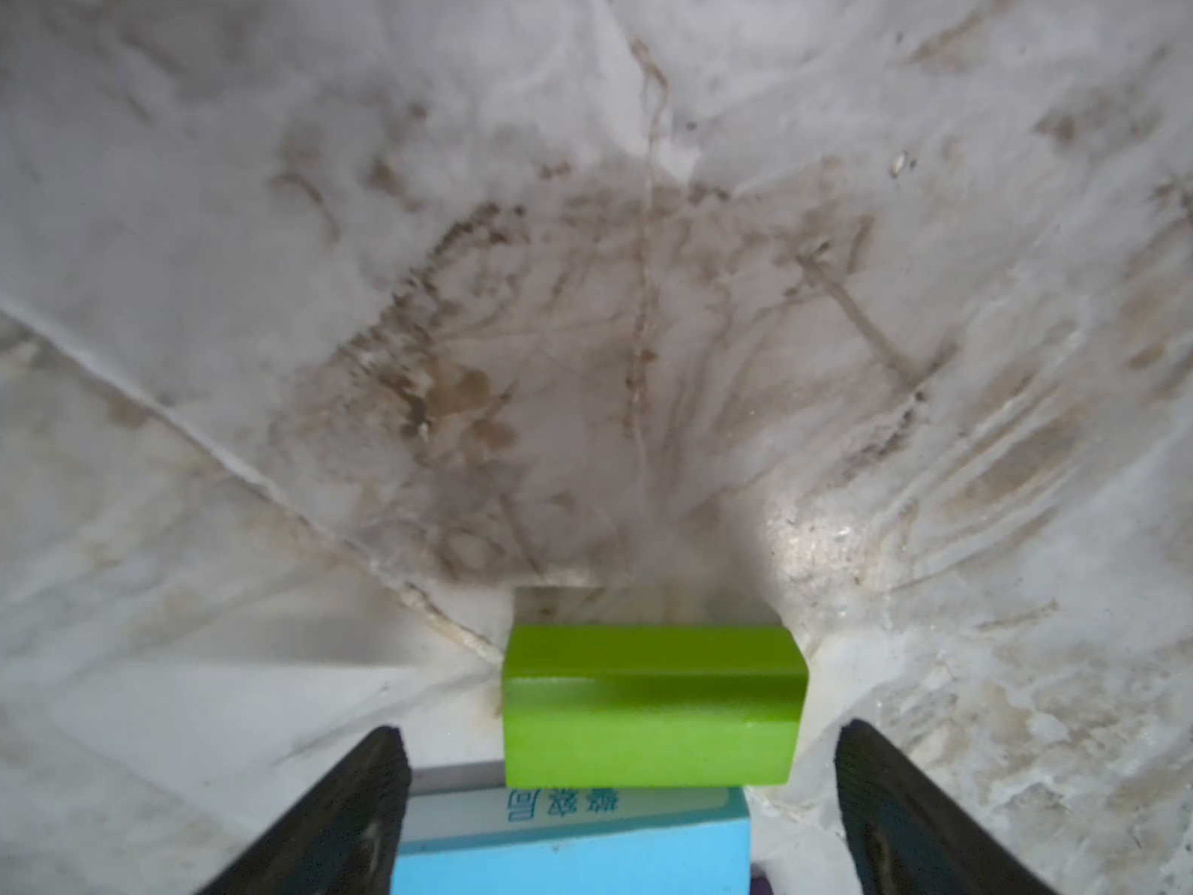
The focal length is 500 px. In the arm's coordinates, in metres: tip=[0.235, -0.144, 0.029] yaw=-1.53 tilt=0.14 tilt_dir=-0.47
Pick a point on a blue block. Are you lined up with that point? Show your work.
Blue block: pixel (573, 853)
Where the gripper would land: (619, 725)
Offset right in the image ≈ -0.010 m
Offset up in the image ≈ -0.035 m
Image right, in the arm's axes = (cos(yaw), sin(yaw)) = (cos(-1.53), sin(-1.53)) = (0.041, -0.999)
Image up, in the arm's axes = (-sin(yaw), cos(yaw)) = (0.999, 0.041)
Move = offset right * image right + offset up * image up = -0.010 * (0.041, -0.999) + (-0.035) * (0.999, 0.041) = (-0.035, 0.009) m
Goal = tip + move = (0.235, -0.144) + (-0.035, 0.009) = (0.200, -0.135) m
Distance to move = sqrt((-0.035)^2 + 0.009^2) = 0.036 m
Lined up (within 0.02 m)? 0.036 >= 0.02, so no
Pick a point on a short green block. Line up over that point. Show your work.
Short green block: pixel (651, 705)
Where the gripper would land: (619, 725)
Offset right in the image ≈ 0.006 m
Offset up in the image ≈ 0.004 m
Image right, in the arm's axes = (cos(yaw), sin(yaw)) = (cos(-1.53), sin(-1.53)) = (0.041, -0.999)
Image up, in the arm's axes = (-sin(yaw), cos(yaw)) = (0.999, 0.041)
Move = offset right * image right + offset up * image up = 0.006 * (0.041, -0.999) + 0.004 * (0.999, 0.041) = (0.004, -0.006) m
Goal = tip + move = (0.235, -0.144) + (0.004, -0.006) = (0.239, -0.150) m
Distance to move = sqrt(0.004^2 + (-0.006)^2) = 0.007 m
Already lined up (within 0.02 m)? 0.007 < 0.02, so yes
